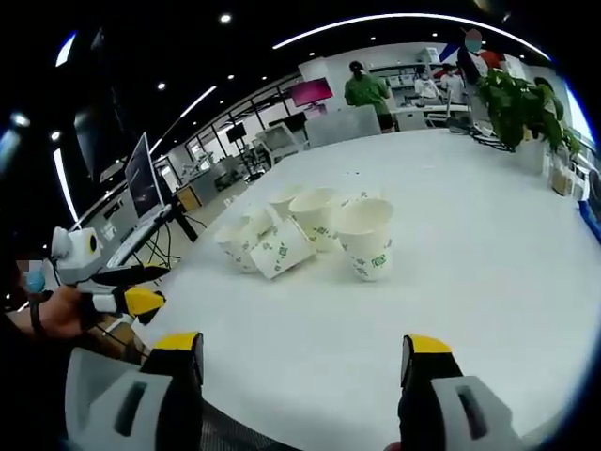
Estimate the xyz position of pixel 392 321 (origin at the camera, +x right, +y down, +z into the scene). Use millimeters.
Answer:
(95, 89, 180)

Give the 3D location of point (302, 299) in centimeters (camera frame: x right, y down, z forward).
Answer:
(0.0, 8.1, 25.3)

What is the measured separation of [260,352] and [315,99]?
312.4cm

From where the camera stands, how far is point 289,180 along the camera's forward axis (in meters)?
0.715

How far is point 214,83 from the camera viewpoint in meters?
2.689

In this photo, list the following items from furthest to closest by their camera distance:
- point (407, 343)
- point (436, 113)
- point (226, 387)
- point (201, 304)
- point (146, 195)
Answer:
point (436, 113)
point (146, 195)
point (201, 304)
point (226, 387)
point (407, 343)

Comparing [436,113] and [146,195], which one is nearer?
[146,195]

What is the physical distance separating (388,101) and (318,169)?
2257 millimetres

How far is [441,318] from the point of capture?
155mm

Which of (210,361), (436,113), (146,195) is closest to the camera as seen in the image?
(210,361)

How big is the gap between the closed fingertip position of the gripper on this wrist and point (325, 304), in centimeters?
11.0

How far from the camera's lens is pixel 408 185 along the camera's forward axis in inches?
15.24

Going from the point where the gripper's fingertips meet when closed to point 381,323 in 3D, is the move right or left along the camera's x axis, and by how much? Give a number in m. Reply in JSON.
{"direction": "right", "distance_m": 0.073}

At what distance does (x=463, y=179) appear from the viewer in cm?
32.3

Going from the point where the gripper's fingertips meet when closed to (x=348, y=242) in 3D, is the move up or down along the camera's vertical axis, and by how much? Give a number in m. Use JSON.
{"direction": "up", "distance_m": 0.051}

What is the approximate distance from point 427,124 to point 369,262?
283.0 cm

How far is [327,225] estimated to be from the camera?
28.4 cm

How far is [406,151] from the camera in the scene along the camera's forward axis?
1.876 feet

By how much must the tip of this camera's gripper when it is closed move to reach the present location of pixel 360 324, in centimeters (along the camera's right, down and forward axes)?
(5.1, 3.9, 6.6)

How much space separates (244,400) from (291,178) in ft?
2.322

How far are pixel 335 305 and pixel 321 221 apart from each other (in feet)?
0.389

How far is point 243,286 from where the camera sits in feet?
1.045

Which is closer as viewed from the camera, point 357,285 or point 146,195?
point 357,285

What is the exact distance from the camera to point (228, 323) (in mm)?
260

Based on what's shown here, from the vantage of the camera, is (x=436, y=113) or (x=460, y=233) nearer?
(x=460, y=233)

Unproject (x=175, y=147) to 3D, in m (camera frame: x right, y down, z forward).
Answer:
(-3.805, -2.729, 4.474)

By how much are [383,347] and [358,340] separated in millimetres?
29
